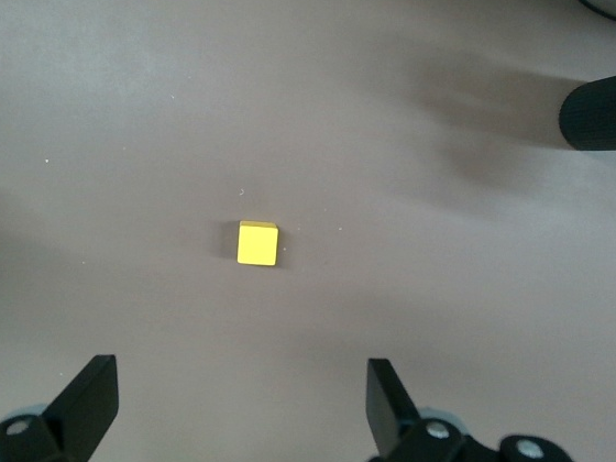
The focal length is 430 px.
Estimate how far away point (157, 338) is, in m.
0.610
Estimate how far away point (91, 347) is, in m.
0.608
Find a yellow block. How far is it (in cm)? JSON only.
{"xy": [257, 239], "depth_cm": 54.9}
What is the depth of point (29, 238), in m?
0.582
